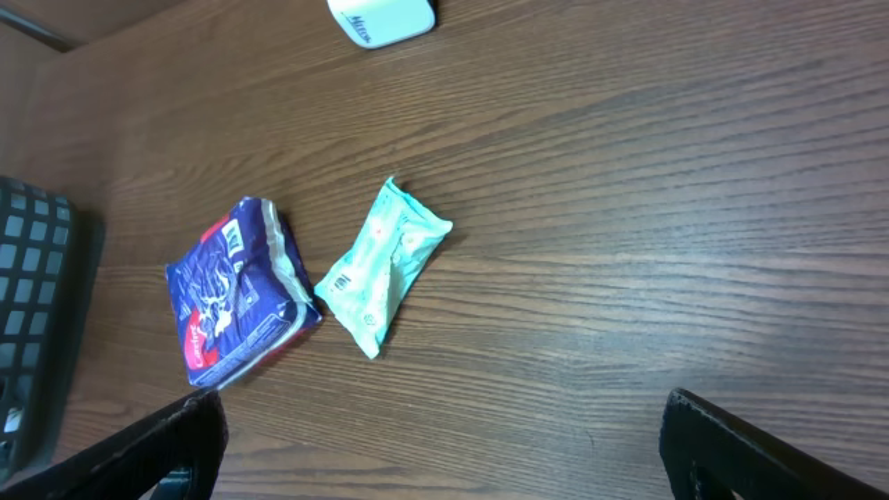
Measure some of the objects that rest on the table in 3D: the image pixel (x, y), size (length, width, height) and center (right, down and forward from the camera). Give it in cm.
1. light blue packet: [366, 288], [12.0, 7.4, 3.6], [-4.7, 1.5, 36.6] cm

